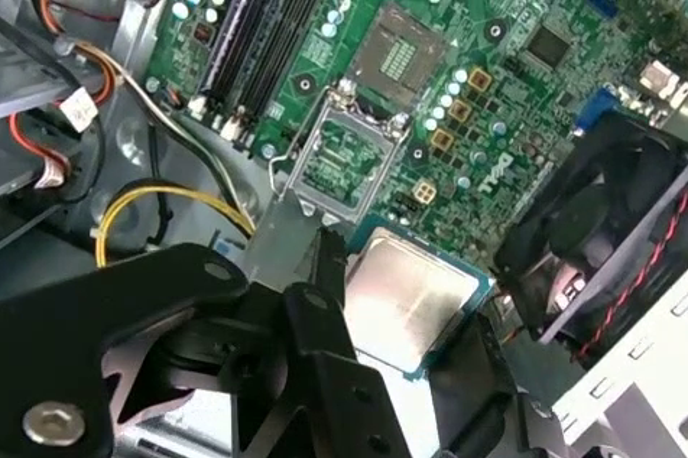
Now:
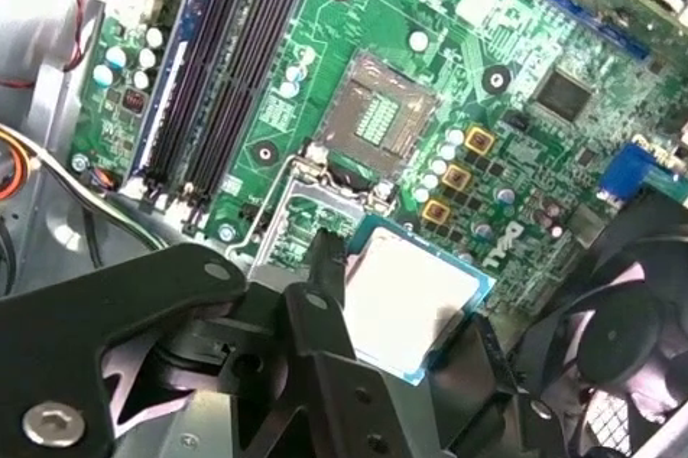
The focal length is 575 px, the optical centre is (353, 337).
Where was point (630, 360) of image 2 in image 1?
[586, 232]
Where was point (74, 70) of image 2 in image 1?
[153, 7]
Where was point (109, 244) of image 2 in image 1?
[167, 160]
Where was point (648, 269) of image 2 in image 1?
[607, 174]
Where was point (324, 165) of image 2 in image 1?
[352, 96]
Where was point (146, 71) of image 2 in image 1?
[216, 8]
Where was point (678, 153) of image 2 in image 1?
[640, 99]
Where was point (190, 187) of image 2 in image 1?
[242, 109]
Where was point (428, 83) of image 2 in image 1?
[440, 30]
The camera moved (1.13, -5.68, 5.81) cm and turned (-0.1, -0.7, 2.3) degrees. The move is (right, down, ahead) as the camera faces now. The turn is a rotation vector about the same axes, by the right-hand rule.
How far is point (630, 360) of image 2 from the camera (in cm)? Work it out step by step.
Match in image 1: (586, 232)
Lens distortion: small
Corrected for the turn = (586, 232) rotated by (0.1, 0.7, -2.3) degrees = (590, 221)
Disparity in y = 221 - 360 = -139 px
Pixels from centre = 221 - 337 = -116 px
Depth = (focal length * move down - pixels from centre * move ahead) / disparity = (575 * (-5.68) - (-116) * 5.81) / (-139) = (-3266 - (-673.96)) / (-139) = -2592.04 / (-139) = 18.6 cm
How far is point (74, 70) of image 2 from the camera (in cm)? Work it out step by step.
Match in image 1: (153, 7)
Lens distortion: small
Corrected for the turn = (153, 7) rotated by (0.1, 0.7, -2.3) degrees = (148, 15)
Disparity in x = 148 - 74 = 74 px
Pixels from centre = 148 - 353 = -205 px
Depth = (focal length * move right - pixels from centre * move ahead) / disparity = (575 * 1.13 - (-205) * 5.81) / 74 = (649.75 - (-1191.05)) / 74 = 1840.8 / 74 = 24.9 cm
